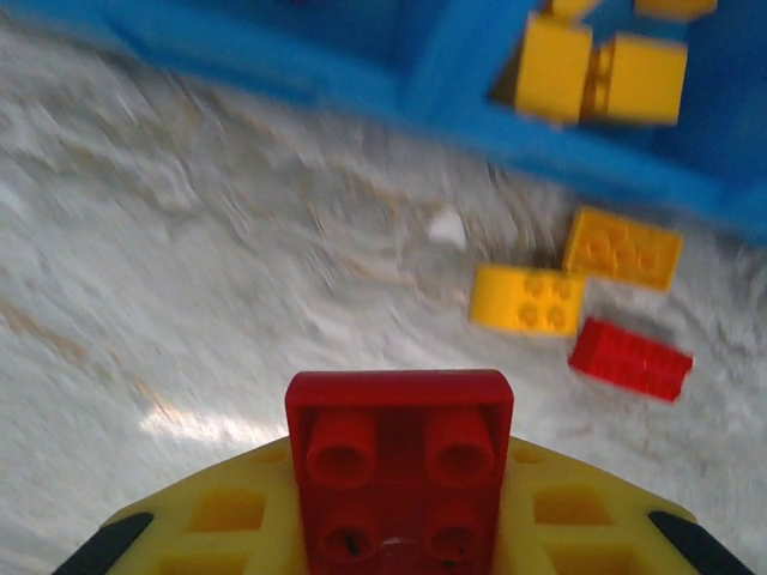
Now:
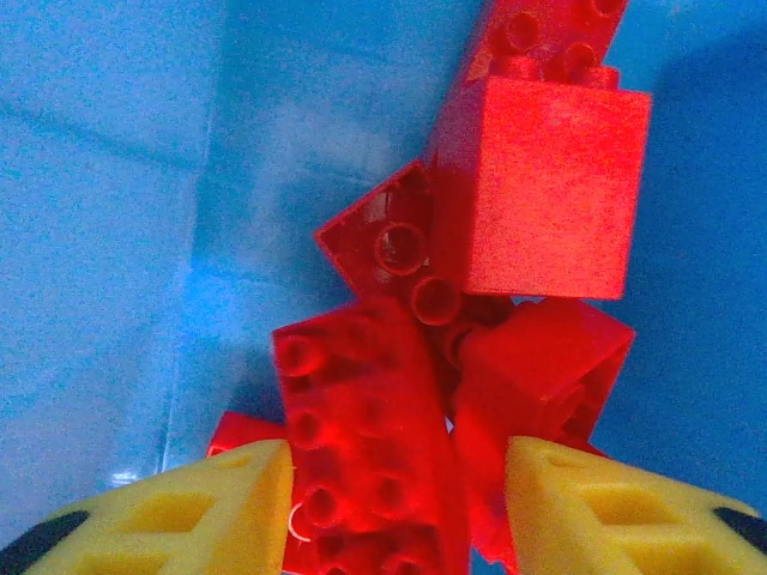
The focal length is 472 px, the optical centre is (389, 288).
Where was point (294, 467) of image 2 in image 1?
moved
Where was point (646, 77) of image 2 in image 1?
out of view
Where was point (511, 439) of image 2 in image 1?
on the gripper
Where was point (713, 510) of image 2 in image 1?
on the gripper
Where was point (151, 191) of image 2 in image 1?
out of view
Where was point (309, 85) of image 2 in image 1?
out of view
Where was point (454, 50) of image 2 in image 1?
out of view
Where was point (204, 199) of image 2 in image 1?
out of view
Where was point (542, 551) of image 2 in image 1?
on the gripper
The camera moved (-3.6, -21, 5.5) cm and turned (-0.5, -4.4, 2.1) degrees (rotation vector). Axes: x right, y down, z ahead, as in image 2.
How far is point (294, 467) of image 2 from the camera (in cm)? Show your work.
Match in image 1: it moved, so can't triangulate
Depth by eye ≈ 9.1 cm
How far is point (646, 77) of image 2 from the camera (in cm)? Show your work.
Match in image 1: out of view, so can't triangulate
Depth by eye ≈ 13.8 cm
